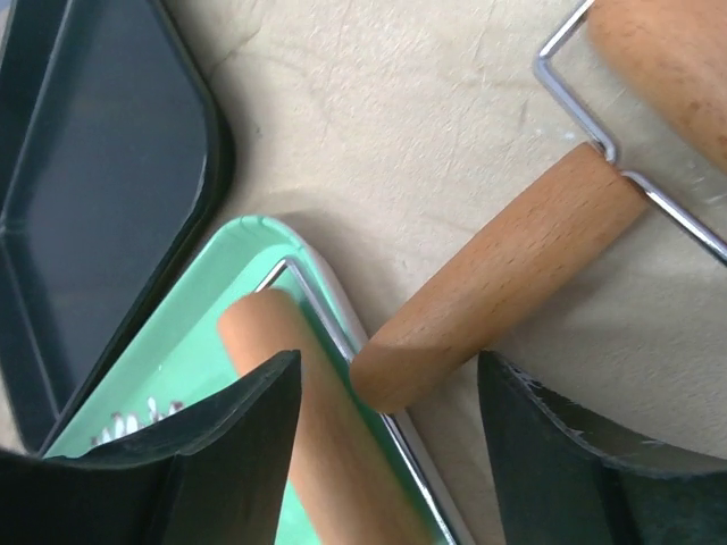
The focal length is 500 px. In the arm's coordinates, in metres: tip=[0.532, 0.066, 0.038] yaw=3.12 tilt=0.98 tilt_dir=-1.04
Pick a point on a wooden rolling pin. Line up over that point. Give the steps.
Wooden rolling pin: at (360, 511)
Going straight down, the gripper lands at: (389, 366)
Offset right in the picture: about -0.005 m
Offset up in the picture: about -0.043 m
Picture right, in the arm's axes = (cos(yaw), sin(yaw)) = (cos(3.12), sin(3.12)) = (-1.000, 0.022)
Picture up, in the arm's axes = (-sin(yaw), cos(yaw)) = (-0.022, -1.000)
Move = offset right * picture right + offset up * picture up = -0.005 * (-1.000, 0.022) + (-0.043) * (-0.022, -1.000) = (0.006, 0.043) m
Target = tip + move = (0.532, 0.066) + (0.006, 0.043) = (0.538, 0.109) m
Distance to move = sqrt(0.006^2 + 0.043^2) = 0.043 m
Lined up to begin with (within 0.02 m)? 0.043 >= 0.02, so no
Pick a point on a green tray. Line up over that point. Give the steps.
Green tray: at (170, 371)
Going straight down, the gripper lands at: (389, 366)
Offset right in the picture: about -0.163 m
Offset up in the picture: about -0.027 m
Picture right, in the arm's axes = (cos(yaw), sin(yaw)) = (cos(3.12), sin(3.12)) = (-1.000, 0.022)
Picture up, in the arm's axes = (-sin(yaw), cos(yaw)) = (-0.022, -1.000)
Move = offset right * picture right + offset up * picture up = -0.163 * (-1.000, 0.022) + (-0.027) * (-0.022, -1.000) = (0.164, 0.023) m
Target = tip + move = (0.532, 0.066) + (0.164, 0.023) = (0.696, 0.089) m
Distance to move = sqrt(0.164^2 + 0.023^2) = 0.166 m
Lined up to begin with (within 0.02 m)? 0.166 >= 0.02, so no
